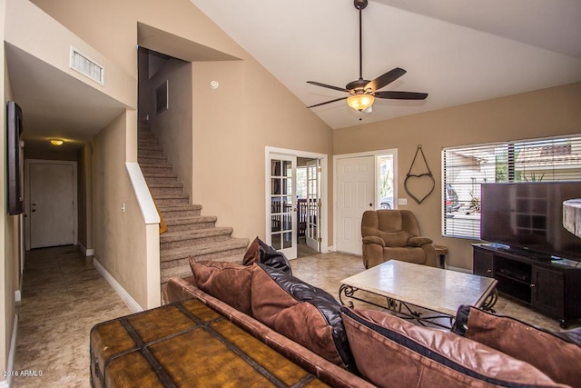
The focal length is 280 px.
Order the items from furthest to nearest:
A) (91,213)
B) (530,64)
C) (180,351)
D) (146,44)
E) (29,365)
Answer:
(91,213), (146,44), (530,64), (29,365), (180,351)

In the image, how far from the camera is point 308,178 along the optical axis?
6.06 m

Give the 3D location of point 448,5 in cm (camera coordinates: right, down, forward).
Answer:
(156, -186, 275)

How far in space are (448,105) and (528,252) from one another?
237cm

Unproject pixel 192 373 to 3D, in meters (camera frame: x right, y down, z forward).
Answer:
(-0.33, 0.61, 0.95)

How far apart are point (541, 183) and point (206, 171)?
4463mm

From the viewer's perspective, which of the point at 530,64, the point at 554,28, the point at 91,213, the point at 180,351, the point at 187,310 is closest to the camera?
the point at 180,351

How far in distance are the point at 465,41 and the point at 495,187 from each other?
72.8 inches

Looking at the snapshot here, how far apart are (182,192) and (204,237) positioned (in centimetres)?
125

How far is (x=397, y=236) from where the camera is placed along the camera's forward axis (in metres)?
4.43

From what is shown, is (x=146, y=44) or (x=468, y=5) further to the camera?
(x=146, y=44)

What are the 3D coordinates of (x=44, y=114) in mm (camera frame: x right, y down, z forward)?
(-2934, -951, 3312)

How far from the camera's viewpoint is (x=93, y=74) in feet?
8.10

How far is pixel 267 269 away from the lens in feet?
4.67

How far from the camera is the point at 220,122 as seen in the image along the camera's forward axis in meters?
4.50

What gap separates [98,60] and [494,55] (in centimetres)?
428

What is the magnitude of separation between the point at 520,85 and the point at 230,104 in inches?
160

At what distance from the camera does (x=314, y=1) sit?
10.8ft

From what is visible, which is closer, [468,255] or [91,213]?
[468,255]

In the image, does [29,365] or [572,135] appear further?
[572,135]

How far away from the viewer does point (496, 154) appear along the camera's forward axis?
4.04 m

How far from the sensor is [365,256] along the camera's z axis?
13.9ft

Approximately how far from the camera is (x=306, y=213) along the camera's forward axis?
623 centimetres
